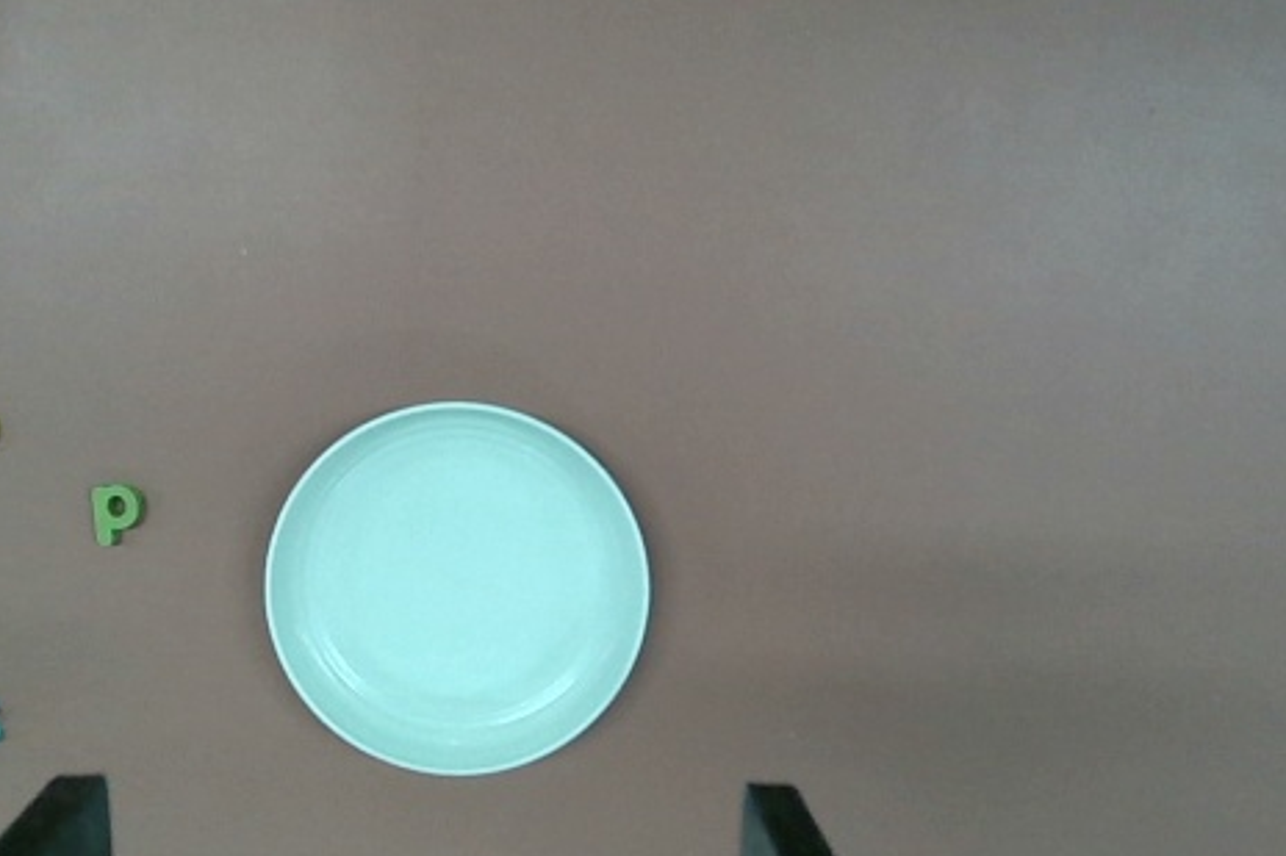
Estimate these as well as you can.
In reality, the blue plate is 198 millimeters wide.
